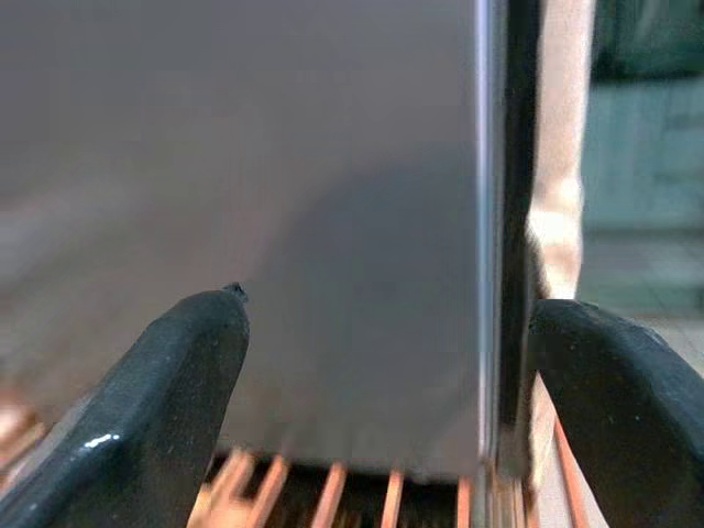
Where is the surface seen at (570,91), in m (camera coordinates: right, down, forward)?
(0.090, -0.074, 0.189)

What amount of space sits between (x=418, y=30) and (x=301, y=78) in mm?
54

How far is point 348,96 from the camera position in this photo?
7.77 inches

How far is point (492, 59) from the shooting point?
17.8cm

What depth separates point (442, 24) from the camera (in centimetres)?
17.6

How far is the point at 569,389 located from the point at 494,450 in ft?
0.734

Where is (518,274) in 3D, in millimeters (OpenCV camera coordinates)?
(79, 4, 222)

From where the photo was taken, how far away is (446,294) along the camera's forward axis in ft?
0.769

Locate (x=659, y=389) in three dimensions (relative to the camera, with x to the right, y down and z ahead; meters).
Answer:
(0.042, 0.018, 0.063)

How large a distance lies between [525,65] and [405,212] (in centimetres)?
8.1

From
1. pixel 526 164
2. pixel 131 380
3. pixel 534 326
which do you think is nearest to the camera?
pixel 131 380

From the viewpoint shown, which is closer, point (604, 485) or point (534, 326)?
point (604, 485)

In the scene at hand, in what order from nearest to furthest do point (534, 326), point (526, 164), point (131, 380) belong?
1. point (131, 380)
2. point (534, 326)
3. point (526, 164)

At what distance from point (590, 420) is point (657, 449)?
0.017 meters

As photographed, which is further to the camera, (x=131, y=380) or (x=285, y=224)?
(x=285, y=224)

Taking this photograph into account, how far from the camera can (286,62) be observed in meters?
0.196

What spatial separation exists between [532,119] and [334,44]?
0.090 m

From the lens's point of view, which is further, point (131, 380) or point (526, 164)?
point (526, 164)

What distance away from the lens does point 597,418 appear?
7.6 cm

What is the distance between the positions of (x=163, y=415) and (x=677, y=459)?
0.224ft

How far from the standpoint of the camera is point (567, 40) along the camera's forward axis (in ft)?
0.588

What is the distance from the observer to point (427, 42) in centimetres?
18.0

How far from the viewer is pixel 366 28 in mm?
183
